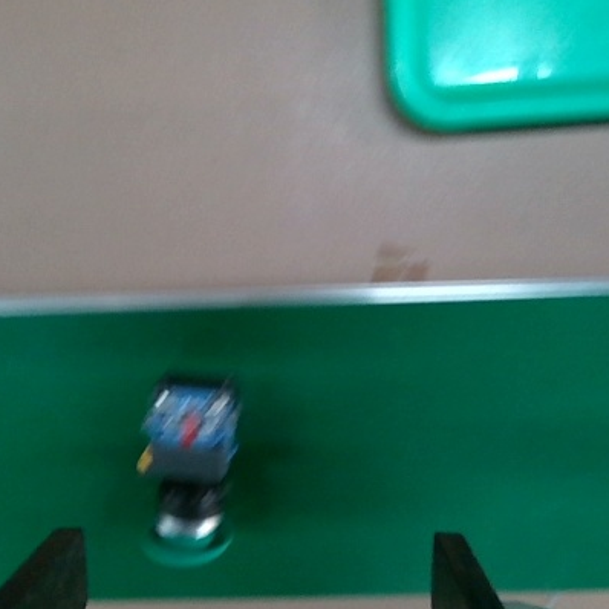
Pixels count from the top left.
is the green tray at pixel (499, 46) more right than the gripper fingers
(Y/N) Y.
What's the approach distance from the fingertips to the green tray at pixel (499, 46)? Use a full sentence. Depth-wise, along the approach, the green tray at pixel (499, 46) lies in front of the fingers by 15.5 centimetres.
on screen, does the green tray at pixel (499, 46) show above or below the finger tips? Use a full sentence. In the photo, the green tray at pixel (499, 46) is above the finger tips.
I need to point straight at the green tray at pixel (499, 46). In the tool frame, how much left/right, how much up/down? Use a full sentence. The alignment correction needed for the green tray at pixel (499, 46) in the gripper frame is 11.1 centimetres right and 18.8 centimetres up.
